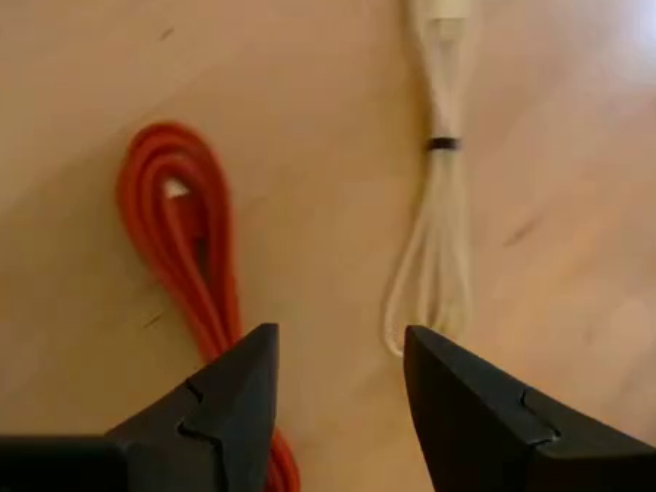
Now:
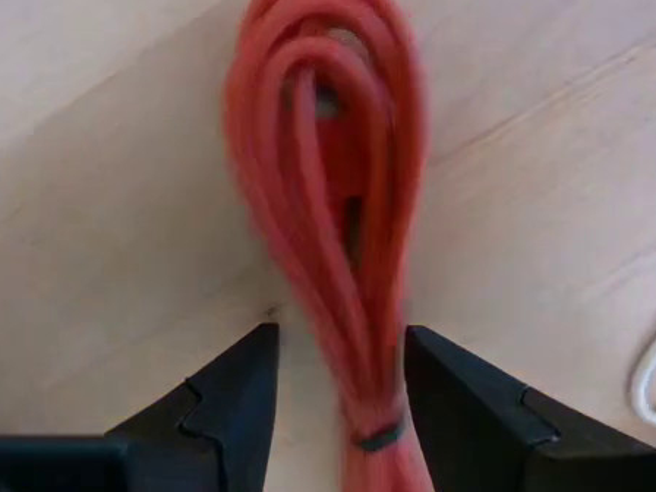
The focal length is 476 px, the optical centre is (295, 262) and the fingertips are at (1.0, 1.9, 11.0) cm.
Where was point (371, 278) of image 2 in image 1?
[216, 283]
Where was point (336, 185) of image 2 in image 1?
[184, 232]
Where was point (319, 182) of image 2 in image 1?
[174, 230]
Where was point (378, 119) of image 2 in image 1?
[203, 193]
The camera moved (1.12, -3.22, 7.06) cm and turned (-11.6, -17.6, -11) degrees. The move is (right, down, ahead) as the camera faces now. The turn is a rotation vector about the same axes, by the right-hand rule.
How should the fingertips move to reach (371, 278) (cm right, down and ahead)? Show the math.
In image 1: (216, 283)
Lens distortion: small
Without the rotation = (216, 283) rotated by (11.6, 17.6, 11) degrees = (370, 184)
Disparity in y = 184 - 278 = -94 px
Pixels from centre = 184 - 262 = -78 px
Depth = (focal length * move down - pixels from centre * move ahead) / disparity = (476 * (-3.22) - (-78) * 7.06) / (-94) = (-1532.72 - (-550.68)) / (-94) = -982.04 / (-94) = 10.4 cm
Right of the camera = (x - centre x) * depth / focal length = (371 - 295) * 10.4 / 476 = 1.7 cm
Down from the camera = (y - centre y) * depth / focal length = (278 - 262) * 10.4 / 476 = 0.3 cm
From the fingertips = (right, down, depth) - fingertips = (1.7, 0.3, 10.4) - (1.0, 1.9, 11.0) = (0.7, -1.6, -0.6) cm
Is that point where the fingertips would close? maybe
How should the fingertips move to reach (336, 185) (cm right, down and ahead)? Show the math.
In image 1: (184, 232)
Lens distortion: small
Without the rotation = (184, 232) rotated by (11.6, 17.6, 11) degrees = (348, 127)
Disparity in y = 127 - 185 = -58 px
Pixels from centre = 127 - 262 = -135 px
Depth = (focal length * move down - pixels from centre * move ahead) / disparity = (476 * (-3.22) - (-135) * 7.06) / (-58) = (-1532.72 - (-953.1)) / (-58) = -579.62 / (-58) = 10.0 cm
Right of the camera = (x - centre x) * depth / focal length = (336 - 295) * 10.0 / 476 = 0.9 cm
Down from the camera = (y - centre y) * depth / focal length = (185 - 262) * 10.0 / 476 = -1.6 cm
From the fingertips = (right, down, depth) - fingertips = (0.9, -1.6, 10.0) - (1.0, 1.9, 11.0) = (-0.1, -3.5, -1.0) cm
Is that point where the fingertips would close? no
